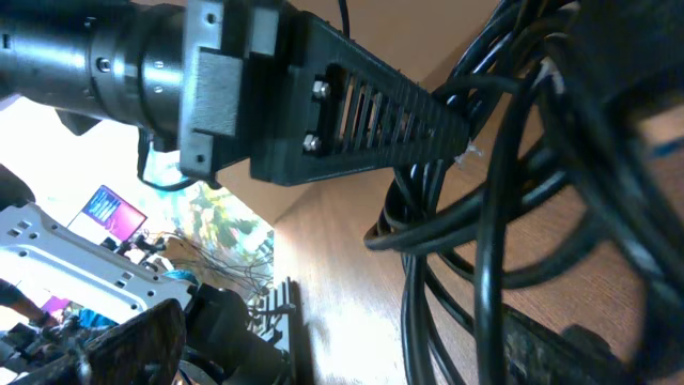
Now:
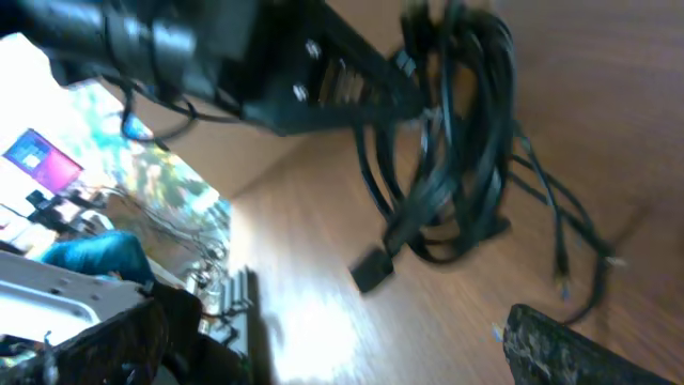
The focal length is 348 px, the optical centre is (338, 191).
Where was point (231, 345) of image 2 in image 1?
[276, 345]
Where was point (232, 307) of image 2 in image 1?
[276, 310]
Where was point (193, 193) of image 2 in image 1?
[244, 232]
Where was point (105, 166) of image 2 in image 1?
[165, 213]
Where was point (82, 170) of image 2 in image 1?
[146, 218]
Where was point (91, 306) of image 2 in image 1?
[146, 301]
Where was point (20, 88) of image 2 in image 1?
[95, 151]
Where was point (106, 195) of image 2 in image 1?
[166, 239]
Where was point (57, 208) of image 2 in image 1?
[125, 253]
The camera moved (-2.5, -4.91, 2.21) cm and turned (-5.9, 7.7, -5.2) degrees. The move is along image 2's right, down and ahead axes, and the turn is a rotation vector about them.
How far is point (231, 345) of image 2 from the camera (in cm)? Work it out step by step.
Same point in image 1: (276, 345)
Lens distortion: small
Corrected for the turn = (276, 345) rotated by (5.9, -7.7, 5.2) degrees = (217, 300)
Parallax in y = 300 - 345 = -45 px
Pixels from centre = 300 - 191 = 109 px
Depth = (focal length * move down - pixels from centre * move ahead) / parallax = (348 * (-4.91) - 109 * 2.21) / (-45) = (-1708.68 - 240.89) / (-45) = -1949.57 / (-45) = 43.3 cm
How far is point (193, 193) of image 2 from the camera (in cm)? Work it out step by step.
Same point in image 1: (244, 232)
Lens distortion: small
Corrected for the turn = (244, 232) rotated by (5.9, -7.7, 5.2) degrees = (190, 186)
Parallax in y = 186 - 193 = -7 px, too small to triangulate
Depth by eye: about 240.2 cm
